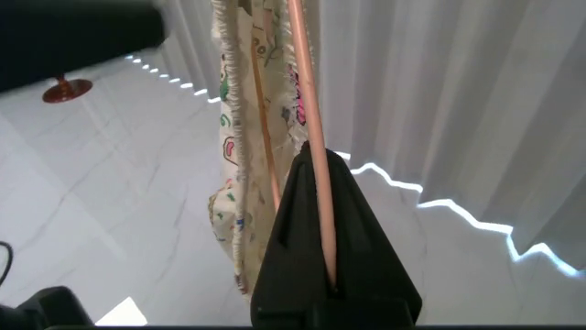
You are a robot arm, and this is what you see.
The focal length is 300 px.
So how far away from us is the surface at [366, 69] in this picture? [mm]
1301 mm.
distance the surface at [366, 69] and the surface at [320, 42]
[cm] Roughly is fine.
27 cm.
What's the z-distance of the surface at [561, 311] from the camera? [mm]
1025 mm.
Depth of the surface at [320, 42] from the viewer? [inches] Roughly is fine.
55 in.
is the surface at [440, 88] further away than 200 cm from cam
No.
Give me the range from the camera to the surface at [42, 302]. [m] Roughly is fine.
0.42 m.
